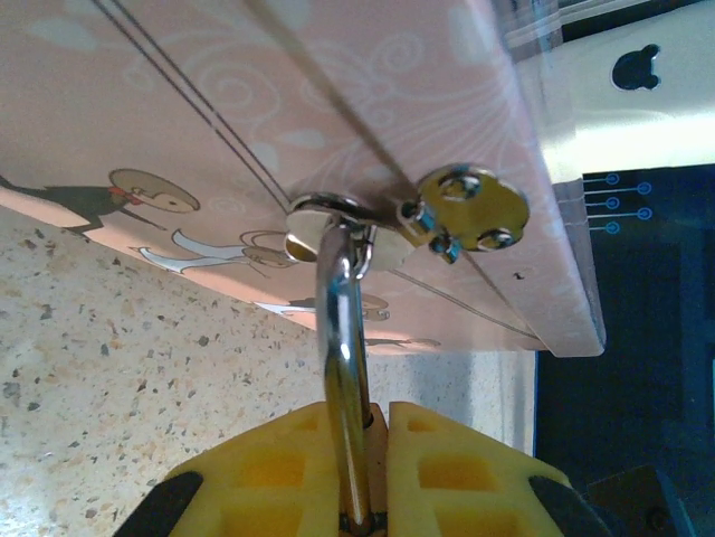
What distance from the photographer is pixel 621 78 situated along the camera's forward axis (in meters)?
0.423

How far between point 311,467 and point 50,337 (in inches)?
2.99

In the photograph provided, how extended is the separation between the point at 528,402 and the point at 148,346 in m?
0.528

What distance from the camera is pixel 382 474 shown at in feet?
0.230

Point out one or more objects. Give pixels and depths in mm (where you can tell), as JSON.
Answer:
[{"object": "shackle", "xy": [339, 324]}, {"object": "hasp", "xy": [464, 207], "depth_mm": 58}]

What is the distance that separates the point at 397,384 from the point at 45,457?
0.177m

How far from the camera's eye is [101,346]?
11.1cm

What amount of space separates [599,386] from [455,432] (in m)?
0.630

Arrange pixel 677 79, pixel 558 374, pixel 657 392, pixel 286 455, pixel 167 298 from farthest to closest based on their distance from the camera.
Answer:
pixel 558 374, pixel 657 392, pixel 677 79, pixel 167 298, pixel 286 455

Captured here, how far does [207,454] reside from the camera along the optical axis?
0.068m

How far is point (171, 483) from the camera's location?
6.1 cm

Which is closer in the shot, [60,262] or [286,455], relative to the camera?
[286,455]

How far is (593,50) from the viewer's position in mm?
441

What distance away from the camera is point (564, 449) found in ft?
2.006

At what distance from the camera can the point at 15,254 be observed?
9.6 centimetres

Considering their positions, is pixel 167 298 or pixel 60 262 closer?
pixel 60 262

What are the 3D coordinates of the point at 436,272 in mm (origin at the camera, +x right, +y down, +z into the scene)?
(16, 1, 89)

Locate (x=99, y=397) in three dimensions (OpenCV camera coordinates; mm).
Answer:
(-66, 33, 111)
